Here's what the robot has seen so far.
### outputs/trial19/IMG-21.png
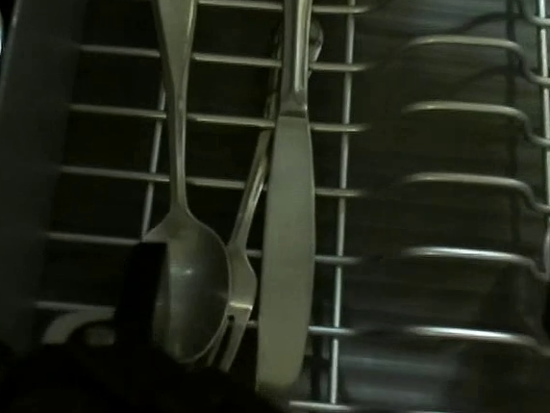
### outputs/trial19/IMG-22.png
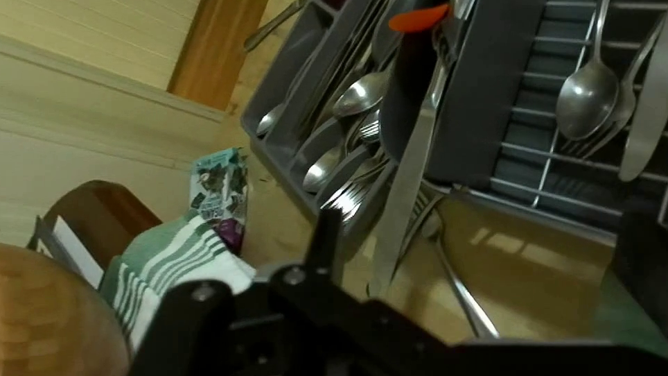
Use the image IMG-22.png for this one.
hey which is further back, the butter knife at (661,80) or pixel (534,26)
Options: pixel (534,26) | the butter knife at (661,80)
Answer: pixel (534,26)
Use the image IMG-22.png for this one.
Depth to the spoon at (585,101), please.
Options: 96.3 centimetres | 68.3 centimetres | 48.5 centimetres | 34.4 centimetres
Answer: 34.4 centimetres
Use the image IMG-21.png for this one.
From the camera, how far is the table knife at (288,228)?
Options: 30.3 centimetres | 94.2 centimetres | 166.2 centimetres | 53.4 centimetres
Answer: 30.3 centimetres
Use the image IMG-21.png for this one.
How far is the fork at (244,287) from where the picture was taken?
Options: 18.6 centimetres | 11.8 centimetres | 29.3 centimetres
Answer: 29.3 centimetres
